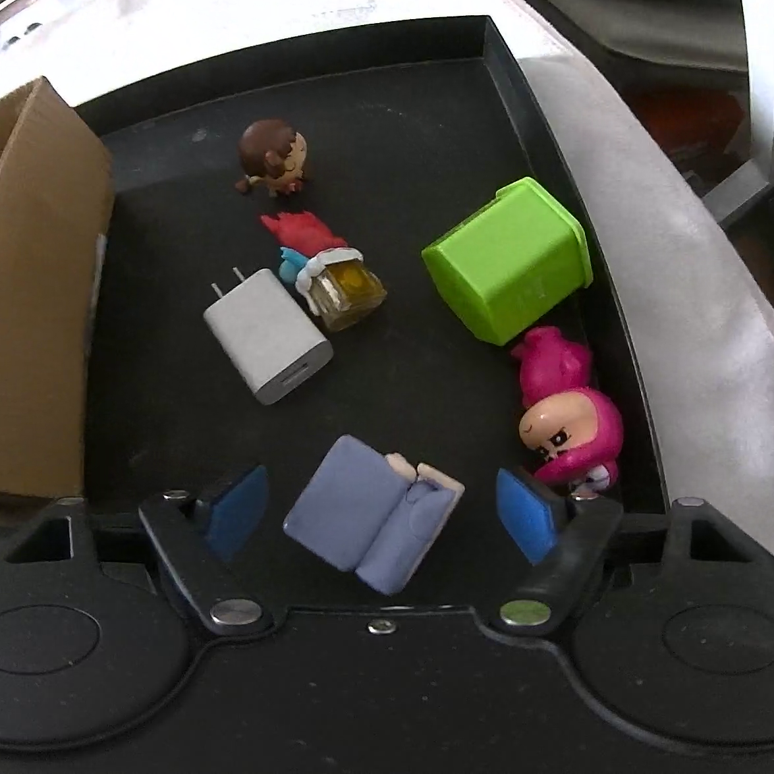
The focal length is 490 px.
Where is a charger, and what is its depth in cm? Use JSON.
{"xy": [267, 334], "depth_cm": 19.5}
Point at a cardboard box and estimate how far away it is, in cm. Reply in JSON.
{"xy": [20, 288], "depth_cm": 15.8}
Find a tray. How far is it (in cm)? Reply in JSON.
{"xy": [508, 60], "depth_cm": 23.5}
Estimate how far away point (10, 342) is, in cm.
15.0
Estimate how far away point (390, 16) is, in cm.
31.8
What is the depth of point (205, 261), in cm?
23.3
